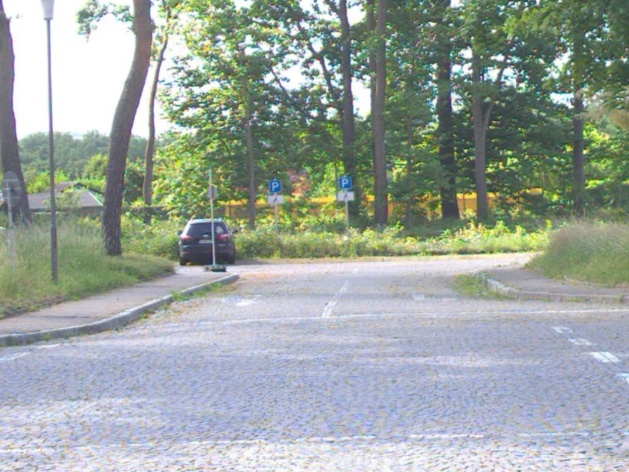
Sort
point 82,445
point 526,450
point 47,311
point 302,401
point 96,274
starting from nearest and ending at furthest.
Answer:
point 526,450
point 82,445
point 302,401
point 47,311
point 96,274

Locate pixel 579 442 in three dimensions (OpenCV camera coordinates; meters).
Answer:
(1.68, 1.30, 15.54)

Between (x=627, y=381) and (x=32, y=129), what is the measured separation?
159ft

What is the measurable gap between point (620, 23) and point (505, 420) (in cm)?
2838

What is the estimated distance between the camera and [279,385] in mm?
20930

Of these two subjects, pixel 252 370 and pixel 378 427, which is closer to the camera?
pixel 378 427

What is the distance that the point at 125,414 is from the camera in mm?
18559

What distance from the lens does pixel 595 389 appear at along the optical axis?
776 inches

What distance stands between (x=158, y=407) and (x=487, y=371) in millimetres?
4028

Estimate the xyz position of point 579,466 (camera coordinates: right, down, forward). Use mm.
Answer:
(1533, 1326, 14181)

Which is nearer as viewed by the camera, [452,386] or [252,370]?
[452,386]

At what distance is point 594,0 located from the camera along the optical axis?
4640 centimetres

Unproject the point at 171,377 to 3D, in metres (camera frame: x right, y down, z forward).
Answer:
(-1.30, 1.28, 22.43)

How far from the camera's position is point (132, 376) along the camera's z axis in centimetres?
2270

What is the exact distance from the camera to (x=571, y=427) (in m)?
16.5

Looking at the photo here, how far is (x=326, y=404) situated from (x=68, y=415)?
6.51ft

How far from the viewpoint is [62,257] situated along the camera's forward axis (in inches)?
1816

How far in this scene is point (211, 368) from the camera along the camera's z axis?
23472 mm

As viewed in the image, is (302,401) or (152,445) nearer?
(152,445)

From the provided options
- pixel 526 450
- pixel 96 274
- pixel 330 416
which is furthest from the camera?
pixel 96 274

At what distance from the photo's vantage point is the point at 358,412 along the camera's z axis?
18007 mm

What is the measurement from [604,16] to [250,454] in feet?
95.6

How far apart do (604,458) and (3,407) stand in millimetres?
6457
